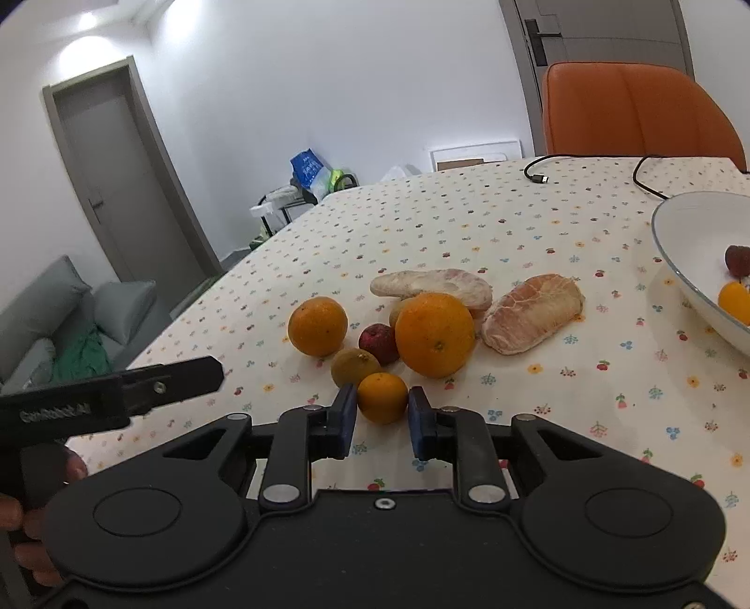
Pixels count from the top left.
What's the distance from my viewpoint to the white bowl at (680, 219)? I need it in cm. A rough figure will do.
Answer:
18
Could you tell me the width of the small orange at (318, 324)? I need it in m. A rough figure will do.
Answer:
0.04
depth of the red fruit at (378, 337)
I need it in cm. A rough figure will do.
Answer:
20
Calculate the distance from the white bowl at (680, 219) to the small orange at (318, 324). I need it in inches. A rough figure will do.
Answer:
11
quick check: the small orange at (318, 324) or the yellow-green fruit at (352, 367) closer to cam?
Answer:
yellow-green fruit
